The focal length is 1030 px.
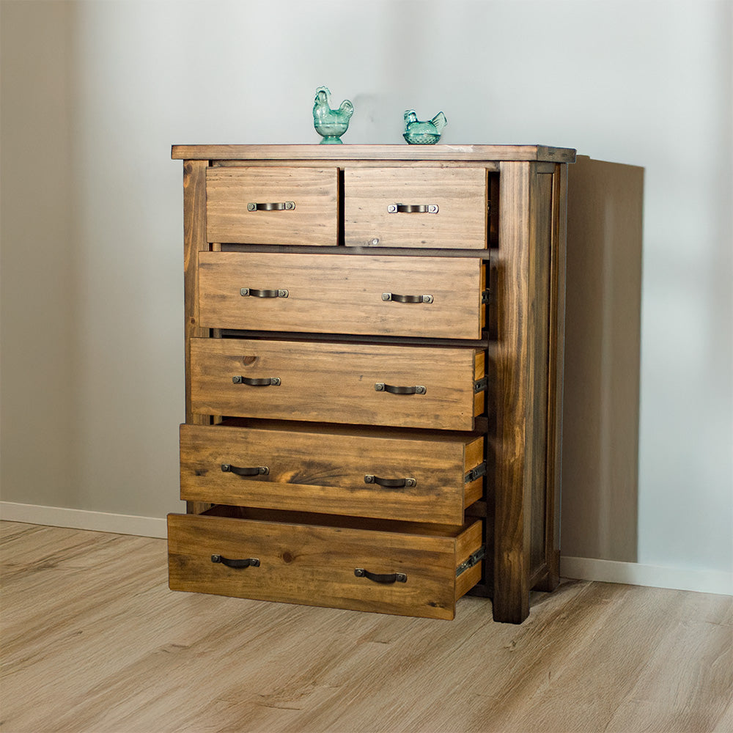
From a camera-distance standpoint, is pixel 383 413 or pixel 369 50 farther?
pixel 369 50

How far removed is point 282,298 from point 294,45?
794 millimetres

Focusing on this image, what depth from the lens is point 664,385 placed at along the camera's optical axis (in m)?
2.40

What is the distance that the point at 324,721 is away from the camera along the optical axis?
172 centimetres

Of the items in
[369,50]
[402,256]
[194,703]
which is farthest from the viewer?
[369,50]

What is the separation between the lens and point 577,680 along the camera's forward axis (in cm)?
189

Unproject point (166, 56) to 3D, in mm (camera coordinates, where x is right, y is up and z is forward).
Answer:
(-535, 830, 2754)

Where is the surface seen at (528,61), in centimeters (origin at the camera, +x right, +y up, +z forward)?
(38, 72, 244)

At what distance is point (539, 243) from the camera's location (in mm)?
2199

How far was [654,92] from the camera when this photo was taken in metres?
2.35

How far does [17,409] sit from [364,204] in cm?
143

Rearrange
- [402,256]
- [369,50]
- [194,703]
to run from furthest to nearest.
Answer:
[369,50]
[402,256]
[194,703]

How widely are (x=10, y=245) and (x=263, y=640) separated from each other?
1.52m

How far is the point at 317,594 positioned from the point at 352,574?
0.10 m

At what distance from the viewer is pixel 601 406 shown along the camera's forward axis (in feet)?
8.07

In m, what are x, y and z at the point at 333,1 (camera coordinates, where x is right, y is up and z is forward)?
(-0.08, 0.92, 2.60)

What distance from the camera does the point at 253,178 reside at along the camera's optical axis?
223cm

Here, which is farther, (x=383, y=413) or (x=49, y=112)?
(x=49, y=112)

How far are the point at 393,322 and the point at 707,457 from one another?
0.83 metres

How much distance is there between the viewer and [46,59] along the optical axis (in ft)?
9.43

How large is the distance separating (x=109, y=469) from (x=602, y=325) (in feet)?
4.74

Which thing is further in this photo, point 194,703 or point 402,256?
point 402,256

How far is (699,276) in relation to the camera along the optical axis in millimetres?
2350
